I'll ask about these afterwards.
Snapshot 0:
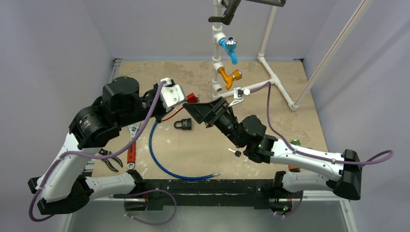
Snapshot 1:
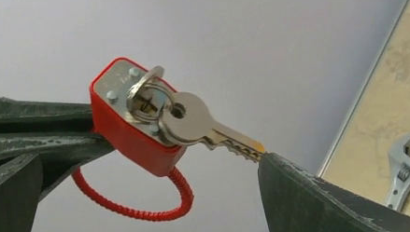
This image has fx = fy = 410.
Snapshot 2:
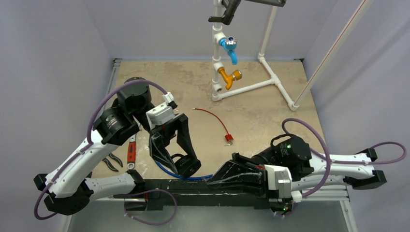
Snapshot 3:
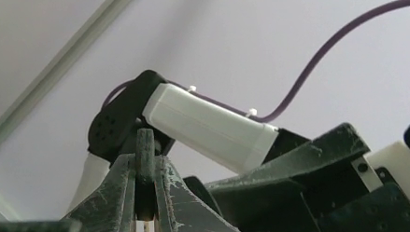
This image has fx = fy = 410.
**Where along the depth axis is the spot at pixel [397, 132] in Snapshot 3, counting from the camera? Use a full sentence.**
The distance from the camera to the spot at pixel [397, 132] in Snapshot 3 is 0.749 metres.

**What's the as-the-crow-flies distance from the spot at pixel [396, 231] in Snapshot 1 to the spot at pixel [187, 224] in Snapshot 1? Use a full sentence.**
The direct distance between the spot at pixel [396, 231] in Snapshot 1 and the spot at pixel [187, 224] in Snapshot 1 works out to 0.658 metres.

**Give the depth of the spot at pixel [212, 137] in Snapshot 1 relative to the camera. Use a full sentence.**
The spot at pixel [212, 137] in Snapshot 1 sits 0.118 metres from the camera.

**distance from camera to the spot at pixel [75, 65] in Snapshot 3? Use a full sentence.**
The depth of the spot at pixel [75, 65] in Snapshot 3 is 0.738 metres.

